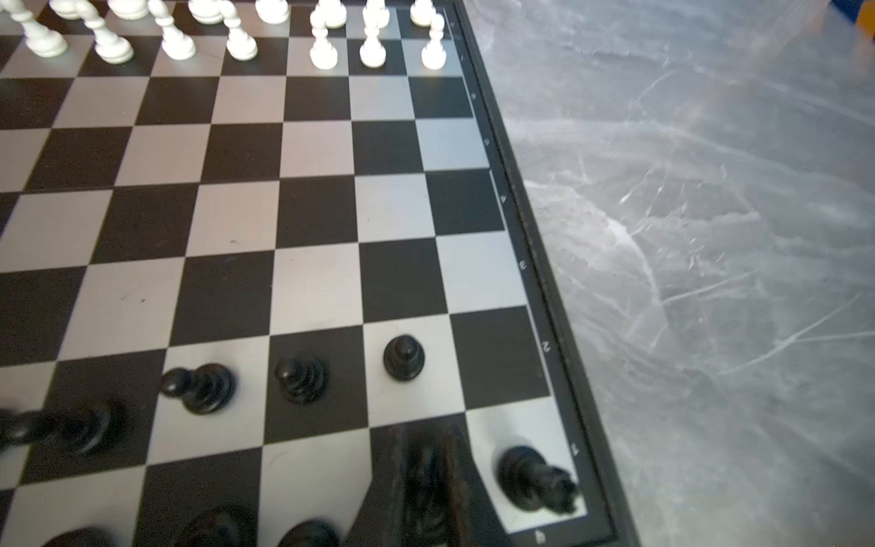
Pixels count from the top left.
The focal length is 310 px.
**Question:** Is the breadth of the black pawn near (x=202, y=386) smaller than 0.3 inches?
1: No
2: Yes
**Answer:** 1: No

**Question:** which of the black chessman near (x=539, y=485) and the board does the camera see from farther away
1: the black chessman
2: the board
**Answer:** 2: the board

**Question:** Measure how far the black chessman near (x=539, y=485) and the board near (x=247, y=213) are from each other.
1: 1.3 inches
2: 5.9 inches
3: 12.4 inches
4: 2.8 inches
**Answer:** 2: 5.9 inches

